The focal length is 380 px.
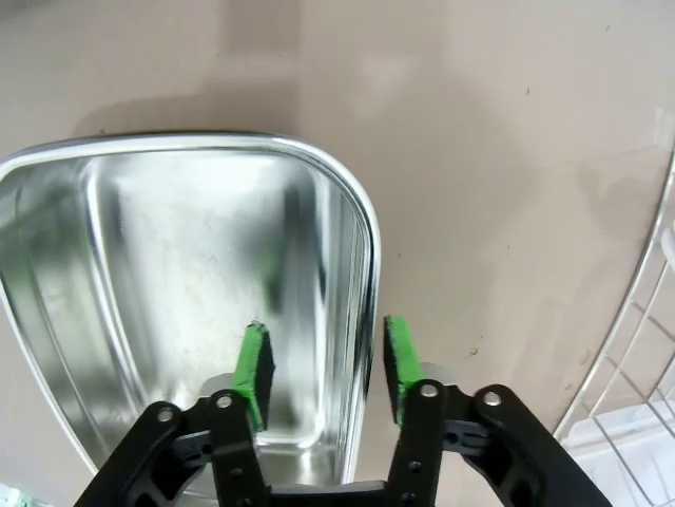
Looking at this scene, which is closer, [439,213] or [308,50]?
[308,50]

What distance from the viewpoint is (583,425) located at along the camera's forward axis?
197 millimetres

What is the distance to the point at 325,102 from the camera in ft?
0.430

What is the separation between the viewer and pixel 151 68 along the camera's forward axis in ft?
0.399

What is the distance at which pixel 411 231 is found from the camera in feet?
0.506

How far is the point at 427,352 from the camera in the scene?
18.2 cm

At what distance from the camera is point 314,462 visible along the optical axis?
0.203 metres

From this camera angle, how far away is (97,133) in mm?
131

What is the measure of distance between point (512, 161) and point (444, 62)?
0.048 meters

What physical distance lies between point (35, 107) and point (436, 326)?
0.699 feet

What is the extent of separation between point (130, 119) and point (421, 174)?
11.7cm

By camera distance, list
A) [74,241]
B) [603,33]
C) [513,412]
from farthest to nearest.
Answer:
1. [74,241]
2. [603,33]
3. [513,412]

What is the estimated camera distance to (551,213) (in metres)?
0.151

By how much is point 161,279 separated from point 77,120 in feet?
0.266

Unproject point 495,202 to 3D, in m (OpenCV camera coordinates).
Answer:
(0.065, -0.025, 0.149)

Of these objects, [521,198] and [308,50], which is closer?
[308,50]

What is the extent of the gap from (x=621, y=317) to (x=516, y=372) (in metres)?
0.072

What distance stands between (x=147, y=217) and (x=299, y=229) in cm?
6.6

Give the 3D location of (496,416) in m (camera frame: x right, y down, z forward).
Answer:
(0.042, 0.041, 0.090)

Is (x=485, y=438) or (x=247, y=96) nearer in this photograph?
(x=485, y=438)

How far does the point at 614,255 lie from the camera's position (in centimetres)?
16.0

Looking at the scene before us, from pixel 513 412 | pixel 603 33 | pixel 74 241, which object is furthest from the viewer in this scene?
pixel 74 241

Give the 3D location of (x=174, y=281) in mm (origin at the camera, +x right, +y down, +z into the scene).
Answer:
(-73, 9, 163)
